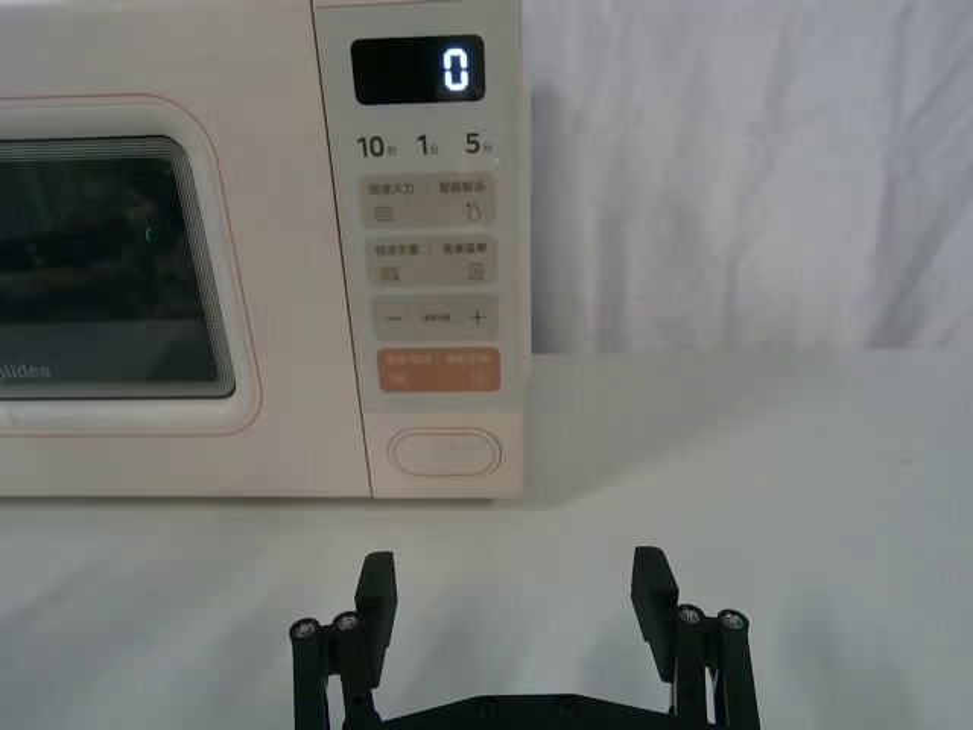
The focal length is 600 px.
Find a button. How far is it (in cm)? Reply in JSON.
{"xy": [420, 452], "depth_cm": 30.5}
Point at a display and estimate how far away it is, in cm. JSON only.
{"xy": [434, 69], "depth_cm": 23.4}
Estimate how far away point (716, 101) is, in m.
0.524
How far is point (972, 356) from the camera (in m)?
0.508
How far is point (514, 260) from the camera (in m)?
0.264
